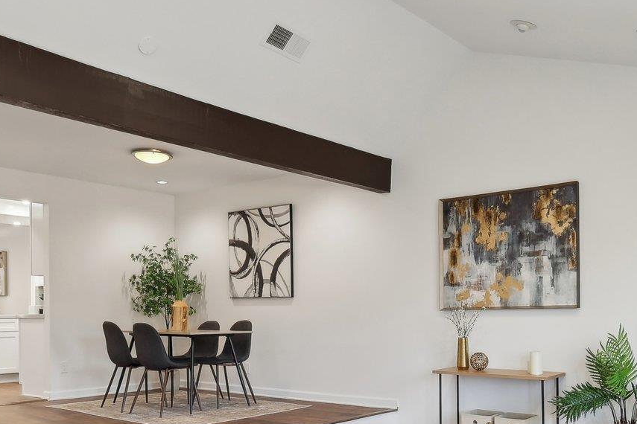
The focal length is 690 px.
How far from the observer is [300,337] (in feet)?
24.4

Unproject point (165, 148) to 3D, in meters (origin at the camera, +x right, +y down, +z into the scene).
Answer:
(-1.35, -0.53, 6.59)

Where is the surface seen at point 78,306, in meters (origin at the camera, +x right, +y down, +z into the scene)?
(-2.64, 1.09, 7.87)

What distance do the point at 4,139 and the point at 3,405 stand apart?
2.85m

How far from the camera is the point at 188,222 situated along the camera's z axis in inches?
344

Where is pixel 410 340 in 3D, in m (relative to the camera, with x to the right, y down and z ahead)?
(0.88, 1.24, 6.44)

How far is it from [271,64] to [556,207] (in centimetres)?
247

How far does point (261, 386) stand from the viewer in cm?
777

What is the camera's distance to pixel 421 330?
6.37 metres

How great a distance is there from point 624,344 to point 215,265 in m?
4.91

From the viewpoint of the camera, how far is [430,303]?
20.7 feet

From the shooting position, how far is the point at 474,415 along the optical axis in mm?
5521

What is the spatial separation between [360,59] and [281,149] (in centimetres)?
90

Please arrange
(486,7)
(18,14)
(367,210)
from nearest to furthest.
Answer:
(18,14) → (486,7) → (367,210)

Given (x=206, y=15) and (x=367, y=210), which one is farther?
(x=367, y=210)

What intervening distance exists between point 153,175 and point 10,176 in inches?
55.1

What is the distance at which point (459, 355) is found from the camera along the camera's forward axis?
5.68 metres

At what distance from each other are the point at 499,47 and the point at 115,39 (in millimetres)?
2945

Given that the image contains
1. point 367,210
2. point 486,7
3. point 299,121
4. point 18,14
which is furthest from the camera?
point 367,210

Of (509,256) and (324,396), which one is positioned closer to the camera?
(509,256)

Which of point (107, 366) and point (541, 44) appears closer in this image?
point (541, 44)

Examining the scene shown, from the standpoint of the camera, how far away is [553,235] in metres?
5.53

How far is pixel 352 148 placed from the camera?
633cm
